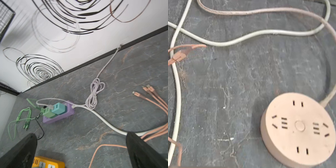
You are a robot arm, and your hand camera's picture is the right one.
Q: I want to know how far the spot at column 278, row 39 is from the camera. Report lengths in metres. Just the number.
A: 0.461
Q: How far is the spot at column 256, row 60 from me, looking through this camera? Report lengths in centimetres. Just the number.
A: 42.6
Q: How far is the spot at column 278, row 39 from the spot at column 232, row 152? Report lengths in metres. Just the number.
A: 0.231
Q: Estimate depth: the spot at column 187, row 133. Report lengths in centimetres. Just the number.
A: 33.4
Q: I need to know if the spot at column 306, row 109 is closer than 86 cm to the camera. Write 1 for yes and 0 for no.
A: 1
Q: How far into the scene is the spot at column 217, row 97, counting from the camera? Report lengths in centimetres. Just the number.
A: 37.3
